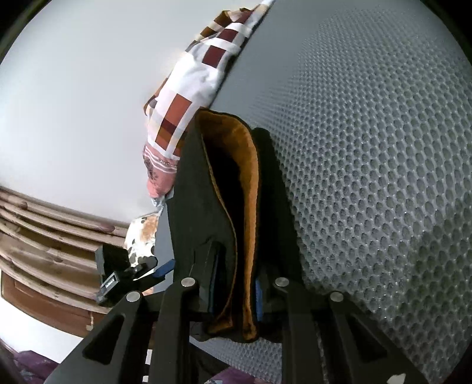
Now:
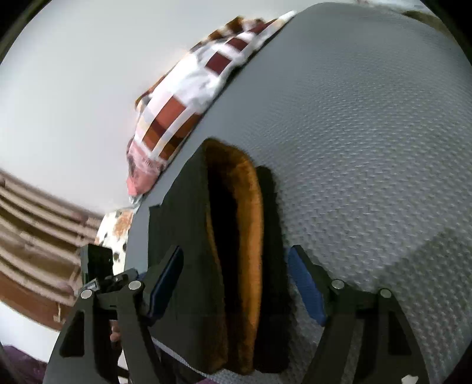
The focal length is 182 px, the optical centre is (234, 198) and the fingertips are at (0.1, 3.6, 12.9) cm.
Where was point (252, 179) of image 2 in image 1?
[249, 139]
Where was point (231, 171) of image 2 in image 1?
[227, 137]
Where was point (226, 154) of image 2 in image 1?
[219, 120]
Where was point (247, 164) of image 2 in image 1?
[243, 126]
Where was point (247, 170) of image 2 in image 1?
[243, 132]
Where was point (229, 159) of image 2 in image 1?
[223, 125]
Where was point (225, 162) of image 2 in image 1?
[221, 129]
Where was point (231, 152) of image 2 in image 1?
[224, 117]
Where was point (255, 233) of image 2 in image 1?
[253, 185]
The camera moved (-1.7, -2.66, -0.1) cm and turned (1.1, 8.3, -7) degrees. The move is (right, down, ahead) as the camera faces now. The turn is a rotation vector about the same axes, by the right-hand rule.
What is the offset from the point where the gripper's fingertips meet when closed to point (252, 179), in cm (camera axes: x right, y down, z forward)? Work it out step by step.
In image 1: (249, 139)
Lens distortion: small
Corrected for the turn = (249, 139) rotated by (-1.1, -8.3, 7) degrees = (229, 144)
Parallax in y = 144 - 179 = -35 px
Pixels from centre = 144 - 198 = -54 px
Depth = (focal length · move down - pixels from centre · move ahead) / parallax = (182 · (-2.66) - (-54) · (-0.1)) / (-35) = (-484.12 - 5.4) / (-35) = -489.52 / (-35) = 14.0 cm
Right of the camera = (x - centre x) · depth / focal length = (252 - 234) · 14.0 / 182 = 1.4 cm
Down from the camera = (y - centre y) · depth / focal length = (179 - 198) · 14.0 / 182 = -1.5 cm
From the fingertips = (right, down, depth) - fingertips = (1.4, -1.5, 14.0) - (0.1, 3.6, 12.9) = (1.3, -5.1, 1.1) cm
Is that point where the fingertips would close? no
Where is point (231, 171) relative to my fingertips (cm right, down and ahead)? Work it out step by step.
In image 1: (227, 137)
Lens distortion: too large to triangulate
Estimated depth ≈ 15.5 cm
Right of the camera = (x - centre x) · depth / focal length = (231 - 234) · 15.5 / 182 = -0.3 cm
Down from the camera = (y - centre y) · depth / focal length = (171 - 198) · 15.5 / 182 = -2.3 cm
From the fingertips = (right, down, depth) - fingertips = (-0.3, -2.3, 15.5) - (0.1, 3.6, 12.9) = (-0.4, -5.9, 2.6) cm
Is that point where the fingertips would close? no
